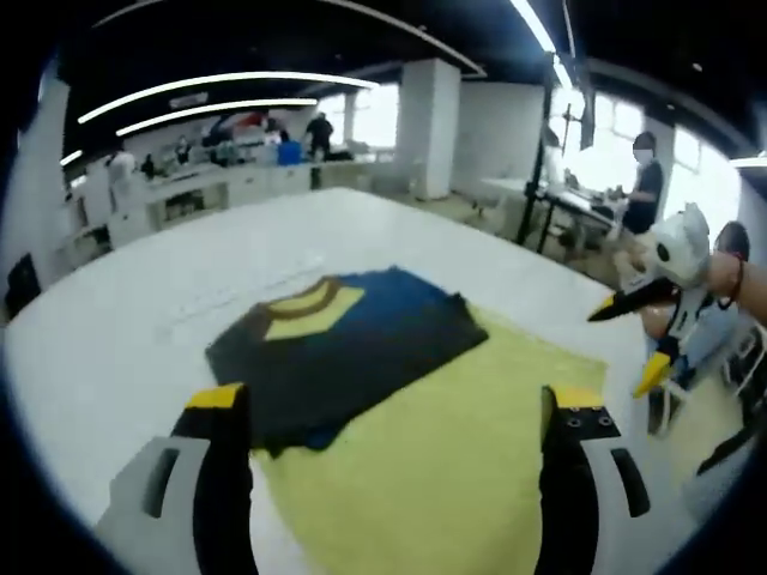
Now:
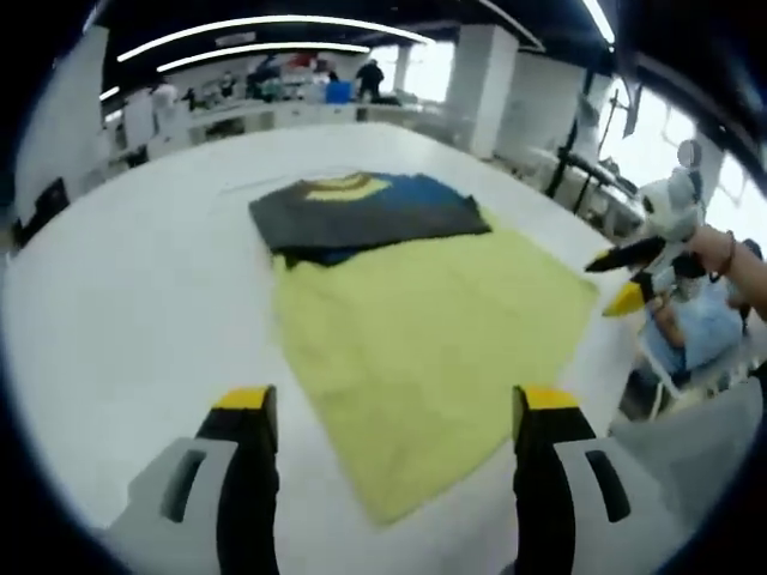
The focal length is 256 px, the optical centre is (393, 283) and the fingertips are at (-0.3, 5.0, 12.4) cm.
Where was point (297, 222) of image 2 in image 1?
[268, 385]
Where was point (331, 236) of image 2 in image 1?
[312, 407]
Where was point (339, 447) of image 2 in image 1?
out of view
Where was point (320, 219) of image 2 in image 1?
[293, 377]
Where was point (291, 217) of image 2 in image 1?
[259, 376]
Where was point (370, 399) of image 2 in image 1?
out of view
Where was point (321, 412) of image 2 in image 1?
out of view
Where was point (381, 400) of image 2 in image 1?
out of view
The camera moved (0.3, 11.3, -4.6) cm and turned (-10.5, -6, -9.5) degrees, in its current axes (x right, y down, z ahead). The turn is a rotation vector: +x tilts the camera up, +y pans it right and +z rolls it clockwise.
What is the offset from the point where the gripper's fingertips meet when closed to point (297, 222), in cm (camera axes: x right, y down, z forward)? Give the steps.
Match in image 1: (268, 385)
Lens distortion: too large to triangulate
Estimated depth ≈ 29.2 cm
Right of the camera ≈ -11.7 cm
Down from the camera ≈ -7.5 cm
From the fingertips = (right, down, depth) - fingertips = (-11.7, -7.5, 29.2) - (-0.3, 5.0, 12.4) = (-11.4, -12.5, 16.8) cm
Between the fingers? no
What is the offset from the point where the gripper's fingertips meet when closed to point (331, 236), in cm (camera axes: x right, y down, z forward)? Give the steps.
Match in image 1: (312, 407)
Lens distortion: too large to triangulate
Estimated depth ≈ 27.6 cm
Right of the camera ≈ -6.9 cm
Down from the camera ≈ -5.2 cm
From the fingertips = (right, down, depth) - fingertips = (-6.9, -5.2, 27.6) - (-0.3, 5.0, 12.4) = (-6.6, -10.2, 15.2) cm
Between the fingers? no
